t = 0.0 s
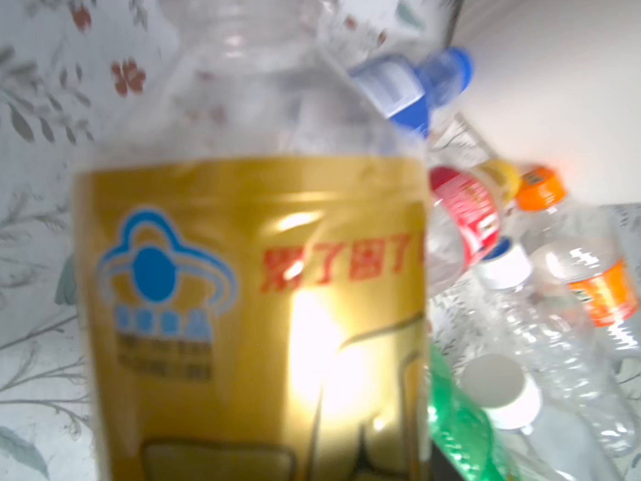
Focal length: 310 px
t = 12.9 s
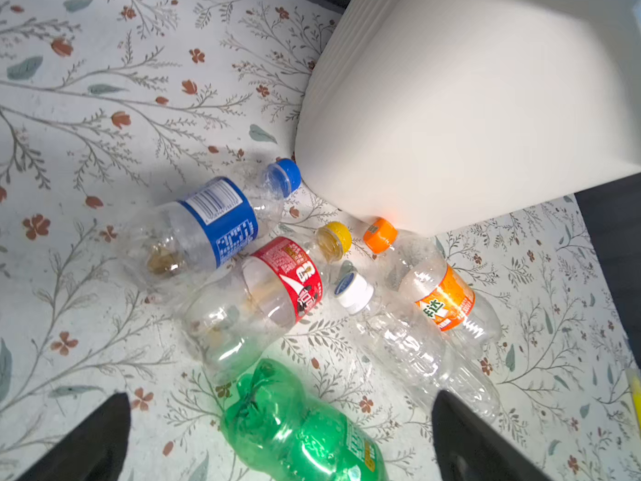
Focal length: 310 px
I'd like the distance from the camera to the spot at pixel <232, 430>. Depth: 0.194 meters.
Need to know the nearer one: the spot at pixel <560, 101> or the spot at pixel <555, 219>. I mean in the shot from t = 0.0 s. The spot at pixel <560, 101> is in front.
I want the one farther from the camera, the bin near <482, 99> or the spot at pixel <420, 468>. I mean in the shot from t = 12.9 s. The farther one is the spot at pixel <420, 468>.
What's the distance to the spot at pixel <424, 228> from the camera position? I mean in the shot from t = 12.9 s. Somewhere near 0.333 meters.
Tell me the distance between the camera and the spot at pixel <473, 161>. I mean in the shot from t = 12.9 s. 0.233 meters, roughly.
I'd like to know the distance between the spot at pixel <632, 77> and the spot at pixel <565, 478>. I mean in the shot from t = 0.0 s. Roughly 0.218 meters.
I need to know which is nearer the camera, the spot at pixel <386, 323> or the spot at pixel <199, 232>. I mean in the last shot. Going with the spot at pixel <199, 232>.
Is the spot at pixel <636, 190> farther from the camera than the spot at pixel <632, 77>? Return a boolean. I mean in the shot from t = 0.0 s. True
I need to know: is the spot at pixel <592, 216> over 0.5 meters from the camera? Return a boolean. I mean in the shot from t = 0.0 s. False
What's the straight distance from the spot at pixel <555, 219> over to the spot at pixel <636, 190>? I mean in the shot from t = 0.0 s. About 0.052 meters apart.
